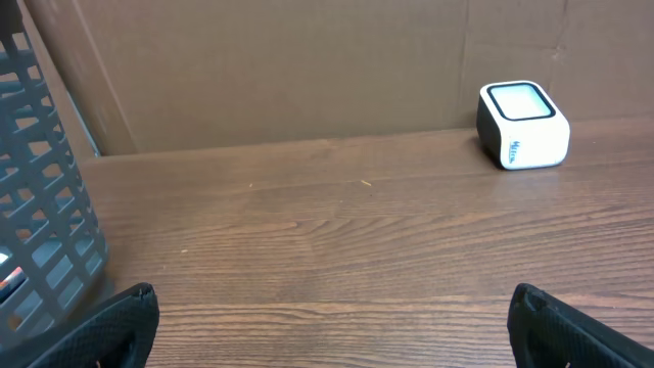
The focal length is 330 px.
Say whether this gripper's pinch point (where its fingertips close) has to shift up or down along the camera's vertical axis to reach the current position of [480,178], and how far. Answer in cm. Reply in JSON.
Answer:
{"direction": "up", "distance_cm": 4.3}

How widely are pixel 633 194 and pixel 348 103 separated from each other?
1.359ft

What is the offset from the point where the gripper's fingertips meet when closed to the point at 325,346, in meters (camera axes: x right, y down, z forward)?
(-0.001, 0.094, 0.168)

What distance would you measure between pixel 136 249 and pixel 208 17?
38.3cm

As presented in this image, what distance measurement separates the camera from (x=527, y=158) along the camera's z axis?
1.445 feet

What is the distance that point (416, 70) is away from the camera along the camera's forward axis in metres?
0.56

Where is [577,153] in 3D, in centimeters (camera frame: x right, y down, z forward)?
(36.3, -4.5, 47.9)

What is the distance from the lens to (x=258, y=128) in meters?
0.64

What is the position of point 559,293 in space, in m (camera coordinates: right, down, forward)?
(0.198, 0.093, 0.282)

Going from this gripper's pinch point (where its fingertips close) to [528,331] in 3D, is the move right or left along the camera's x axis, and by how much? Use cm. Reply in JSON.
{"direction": "right", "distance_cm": 5.1}

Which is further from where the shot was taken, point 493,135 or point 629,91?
point 629,91

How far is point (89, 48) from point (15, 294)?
53.2 centimetres

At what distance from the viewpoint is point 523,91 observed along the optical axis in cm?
47.6

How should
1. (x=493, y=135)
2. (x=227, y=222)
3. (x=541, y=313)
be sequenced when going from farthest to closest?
(x=493, y=135) > (x=227, y=222) > (x=541, y=313)

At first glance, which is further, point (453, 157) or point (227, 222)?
point (453, 157)

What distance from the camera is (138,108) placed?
634 millimetres

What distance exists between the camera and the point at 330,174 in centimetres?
50.2

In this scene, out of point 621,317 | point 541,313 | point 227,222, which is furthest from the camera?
point 227,222

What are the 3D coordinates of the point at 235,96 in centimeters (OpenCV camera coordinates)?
(-17.0, -16.1, 60.6)

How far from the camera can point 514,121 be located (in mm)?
439

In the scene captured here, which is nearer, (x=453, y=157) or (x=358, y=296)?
(x=358, y=296)

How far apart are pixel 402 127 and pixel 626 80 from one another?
367mm

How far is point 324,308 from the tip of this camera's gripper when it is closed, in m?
0.21

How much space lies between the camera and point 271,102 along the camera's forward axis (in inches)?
23.88

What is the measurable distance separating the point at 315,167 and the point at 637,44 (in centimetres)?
53.5

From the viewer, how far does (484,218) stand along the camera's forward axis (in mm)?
377

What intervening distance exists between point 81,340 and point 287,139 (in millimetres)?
589
